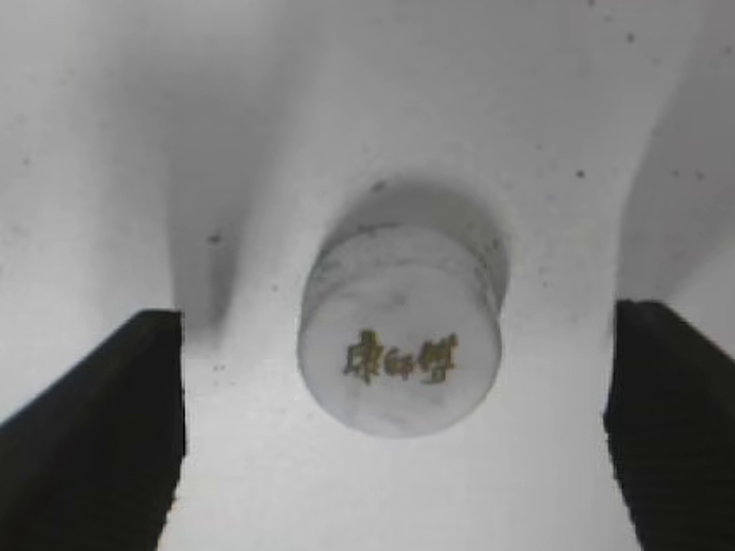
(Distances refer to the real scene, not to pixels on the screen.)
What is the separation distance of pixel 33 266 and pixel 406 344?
5.9 cm

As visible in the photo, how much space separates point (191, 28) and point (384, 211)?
36mm

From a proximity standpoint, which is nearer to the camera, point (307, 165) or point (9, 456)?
point (9, 456)

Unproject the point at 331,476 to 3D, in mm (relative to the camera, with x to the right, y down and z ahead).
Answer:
(-6, 34, 149)

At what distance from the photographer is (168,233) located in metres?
0.12

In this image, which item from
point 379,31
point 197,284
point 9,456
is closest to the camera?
point 9,456

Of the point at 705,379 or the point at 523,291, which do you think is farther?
the point at 523,291

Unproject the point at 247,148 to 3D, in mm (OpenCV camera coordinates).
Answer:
(-17, -18, 116)

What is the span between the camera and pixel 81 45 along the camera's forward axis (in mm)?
110

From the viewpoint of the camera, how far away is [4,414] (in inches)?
5.77

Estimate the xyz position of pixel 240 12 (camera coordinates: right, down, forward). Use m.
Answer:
(-0.016, -0.034, 0.106)

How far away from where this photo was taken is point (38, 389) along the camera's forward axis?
14.3cm

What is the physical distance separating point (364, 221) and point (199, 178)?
2.4cm

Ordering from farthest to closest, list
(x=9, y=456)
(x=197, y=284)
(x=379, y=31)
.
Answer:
(x=197, y=284) > (x=379, y=31) > (x=9, y=456)

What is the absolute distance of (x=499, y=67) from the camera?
106 millimetres

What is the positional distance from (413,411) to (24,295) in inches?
2.47

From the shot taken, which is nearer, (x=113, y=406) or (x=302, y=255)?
(x=113, y=406)

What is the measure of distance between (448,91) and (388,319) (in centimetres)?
3.1

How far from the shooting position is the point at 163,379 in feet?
0.37

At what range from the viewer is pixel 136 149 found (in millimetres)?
118

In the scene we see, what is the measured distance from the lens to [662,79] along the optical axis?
10.5 cm

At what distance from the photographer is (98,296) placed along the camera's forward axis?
5.20 inches

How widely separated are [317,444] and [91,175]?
0.189 ft
